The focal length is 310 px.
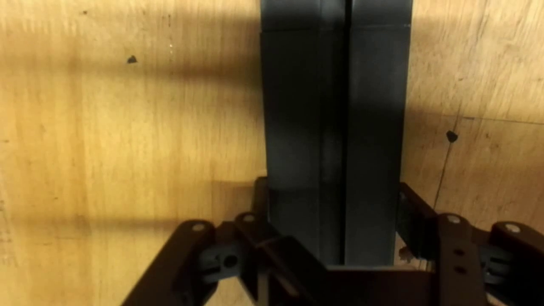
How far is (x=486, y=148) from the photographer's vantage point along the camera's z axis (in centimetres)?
16.1

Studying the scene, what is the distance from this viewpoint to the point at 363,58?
0.417 ft

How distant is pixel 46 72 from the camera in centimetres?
15.1

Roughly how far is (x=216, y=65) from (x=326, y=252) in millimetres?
111

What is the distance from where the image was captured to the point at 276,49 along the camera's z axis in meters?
0.125

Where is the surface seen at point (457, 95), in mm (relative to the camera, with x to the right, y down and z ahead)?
(91, -29, 154)

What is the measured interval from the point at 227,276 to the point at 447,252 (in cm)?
7.5

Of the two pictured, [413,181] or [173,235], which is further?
[413,181]

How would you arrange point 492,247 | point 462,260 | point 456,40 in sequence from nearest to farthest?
1. point 462,260
2. point 492,247
3. point 456,40

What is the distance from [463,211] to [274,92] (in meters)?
0.125

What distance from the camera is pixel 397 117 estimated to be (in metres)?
0.134

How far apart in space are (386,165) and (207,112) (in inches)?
3.53

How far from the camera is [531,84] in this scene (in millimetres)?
153

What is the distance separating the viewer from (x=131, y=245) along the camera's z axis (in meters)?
0.177

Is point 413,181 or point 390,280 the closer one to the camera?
point 390,280

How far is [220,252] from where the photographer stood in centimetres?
11.1

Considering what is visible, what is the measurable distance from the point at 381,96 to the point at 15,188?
192mm

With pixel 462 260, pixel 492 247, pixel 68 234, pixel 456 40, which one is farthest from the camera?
pixel 68 234

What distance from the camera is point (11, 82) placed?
0.500 ft

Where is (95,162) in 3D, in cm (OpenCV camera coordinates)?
(-9.3, 0.4, 16.3)

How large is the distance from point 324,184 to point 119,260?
0.411 feet

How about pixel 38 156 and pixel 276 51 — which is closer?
pixel 276 51

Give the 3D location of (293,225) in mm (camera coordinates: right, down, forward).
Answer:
(9, 33, 149)
